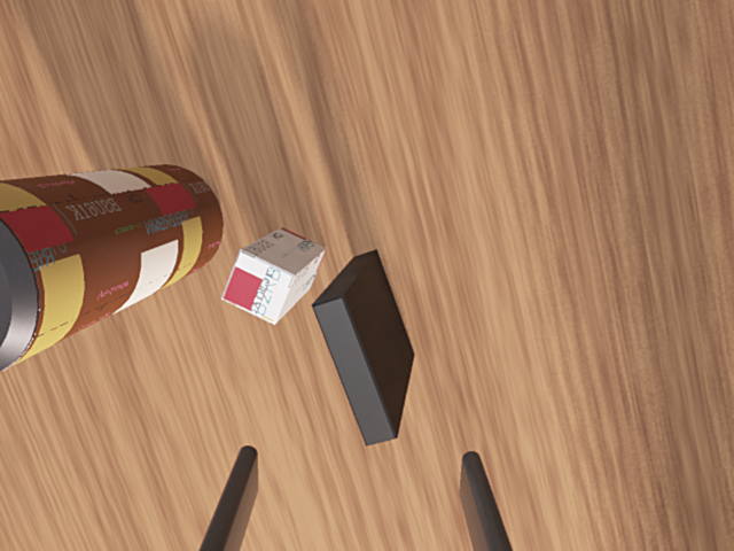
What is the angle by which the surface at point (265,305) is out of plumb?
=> 90°
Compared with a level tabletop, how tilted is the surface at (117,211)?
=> 90°
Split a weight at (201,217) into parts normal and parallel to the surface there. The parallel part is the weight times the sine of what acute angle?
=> 90°
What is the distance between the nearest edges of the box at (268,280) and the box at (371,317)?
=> 1.3 cm
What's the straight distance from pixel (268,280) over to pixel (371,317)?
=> 4.1 cm
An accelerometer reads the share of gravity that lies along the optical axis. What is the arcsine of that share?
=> 74°
